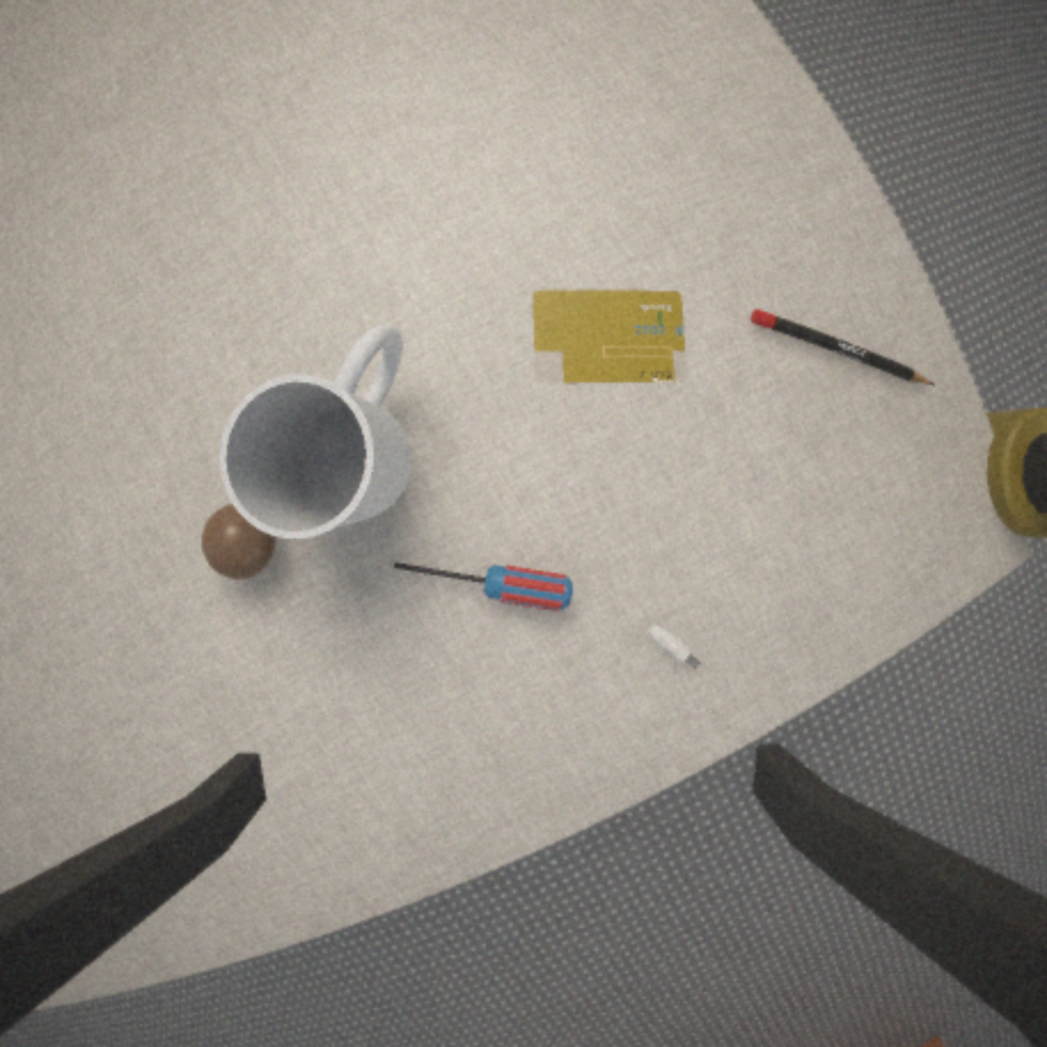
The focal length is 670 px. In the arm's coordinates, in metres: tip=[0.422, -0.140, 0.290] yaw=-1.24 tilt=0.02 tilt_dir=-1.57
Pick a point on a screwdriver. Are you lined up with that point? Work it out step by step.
Screwdriver: pixel (514, 585)
Where the gripper would land: (507, 585)
Offset right in the image ~ 0.004 m
Offset up in the image ~ 0.000 m
Image right, in the arm's axes = (cos(yaw), sin(yaw)) = (cos(-1.24), sin(-1.24)) = (0.325, -0.946)
Image up, in the arm's axes = (-sin(yaw), cos(yaw)) = (0.946, 0.325)
Move = offset right * image right + offset up * image up = 0.004 * (0.325, -0.946) + 0.000 * (0.946, 0.325) = (0.001, -0.004) m
Target = tip + move = (0.422, -0.140) + (0.001, -0.004) = (0.423, -0.144) m
Distance to move = sqrt(0.001**2 + (-0.004)**2) = 0.004 m
Lined up (within 0.02 m)? 0.004 < 0.02, so yes
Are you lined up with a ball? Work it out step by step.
Ball: pixel (234, 546)
Where the gripper would land: (507, 585)
Offset right in the image ~ -0.142 m
Offset up in the image ~ 0.027 m
Image right, in the arm's axes = (cos(yaw), sin(yaw)) = (cos(-1.24), sin(-1.24)) = (0.325, -0.946)
Image up, in the arm's axes = (-sin(yaw), cos(yaw)) = (0.946, 0.325)
Move = offset right * image right + offset up * image up = -0.142 * (0.325, -0.946) + 0.027 * (0.946, 0.325) = (-0.021, 0.143) m
Target = tip + move = (0.422, -0.140) + (-0.021, 0.143) = (0.401, 0.003) m
Distance to move = sqrt((-0.021)**2 + 0.143**2) = 0.145 m
Lined up (within 0.02 m)? 0.145 >= 0.02, so no
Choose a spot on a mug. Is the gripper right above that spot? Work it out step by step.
Mug: pixel (319, 447)
Where the gripper would land: (507, 585)
Offset right in the image ~ -0.103 m
Offset up in the image ~ 0.078 m
Image right, in the arm's axes = (cos(yaw), sin(yaw)) = (cos(-1.24), sin(-1.24)) = (0.325, -0.946)
Image up, in the arm's axes = (-sin(yaw), cos(yaw)) = (0.946, 0.325)
Move = offset right * image right + offset up * image up = -0.103 * (0.325, -0.946) + 0.078 * (0.946, 0.325) = (0.040, 0.123) m
Target = tip + move = (0.422, -0.140) + (0.040, 0.123) = (0.462, -0.017) m
Distance to move = sqrt(0.040**2 + 0.123**2) = 0.129 m
Lined up (within 0.02 m)? 0.129 >= 0.02, so no
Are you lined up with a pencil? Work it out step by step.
Pencil: pixel (837, 344)
Where the gripper would land: (507, 585)
Offset right in the image ~ 0.199 m
Offset up in the image ~ 0.135 m
Image right, in the arm's axes = (cos(yaw), sin(yaw)) = (cos(-1.24), sin(-1.24)) = (0.325, -0.946)
Image up, in the arm's axes = (-sin(yaw), cos(yaw)) = (0.946, 0.325)
Move = offset right * image right + offset up * image up = 0.199 * (0.325, -0.946) + 0.135 * (0.946, 0.325) = (0.192, -0.144) m
Target = tip + move = (0.422, -0.140) + (0.192, -0.144) = (0.614, -0.284) m
Distance to move = sqrt(0.192**2 + (-0.144)**2) = 0.240 m
Lined up (within 0.02 m)? 0.240 >= 0.02, so no
